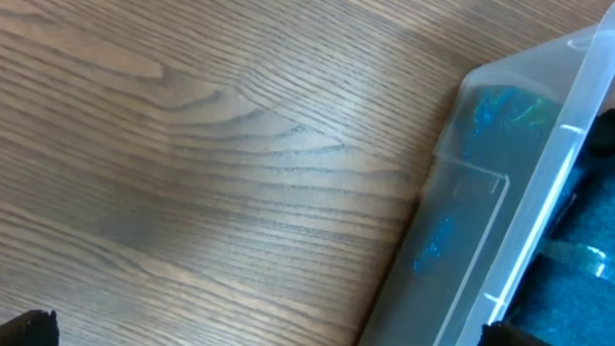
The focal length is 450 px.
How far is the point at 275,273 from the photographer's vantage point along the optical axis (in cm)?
31.8

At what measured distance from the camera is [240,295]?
0.32 metres

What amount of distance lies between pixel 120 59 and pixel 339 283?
216mm

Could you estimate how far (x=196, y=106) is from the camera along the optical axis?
292 millimetres

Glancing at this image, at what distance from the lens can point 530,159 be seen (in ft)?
0.69

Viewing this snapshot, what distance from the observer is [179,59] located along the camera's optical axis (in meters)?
0.29

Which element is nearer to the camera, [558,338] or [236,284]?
[558,338]

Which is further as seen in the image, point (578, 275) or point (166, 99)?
point (166, 99)

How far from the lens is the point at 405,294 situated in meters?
0.30

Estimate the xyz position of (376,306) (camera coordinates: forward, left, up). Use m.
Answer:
(0.332, -0.050, -0.099)

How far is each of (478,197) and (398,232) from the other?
0.09 metres

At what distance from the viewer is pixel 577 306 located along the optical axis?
8.72 inches

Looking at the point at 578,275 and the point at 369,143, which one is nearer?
the point at 578,275

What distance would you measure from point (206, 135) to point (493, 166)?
176 millimetres

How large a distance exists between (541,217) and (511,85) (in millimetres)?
104

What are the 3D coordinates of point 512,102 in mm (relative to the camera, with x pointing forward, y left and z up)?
(262, -115, 40)

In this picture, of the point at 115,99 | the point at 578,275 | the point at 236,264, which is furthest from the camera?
the point at 236,264

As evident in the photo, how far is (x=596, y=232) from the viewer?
0.718 feet

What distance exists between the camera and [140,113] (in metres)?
0.28

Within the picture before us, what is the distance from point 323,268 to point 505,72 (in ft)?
0.58

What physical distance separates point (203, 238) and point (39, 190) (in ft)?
0.37

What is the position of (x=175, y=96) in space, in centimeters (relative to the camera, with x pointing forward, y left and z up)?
(28.8, 8.7, 5.0)

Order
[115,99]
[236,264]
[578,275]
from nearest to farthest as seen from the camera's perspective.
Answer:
[578,275] < [115,99] < [236,264]
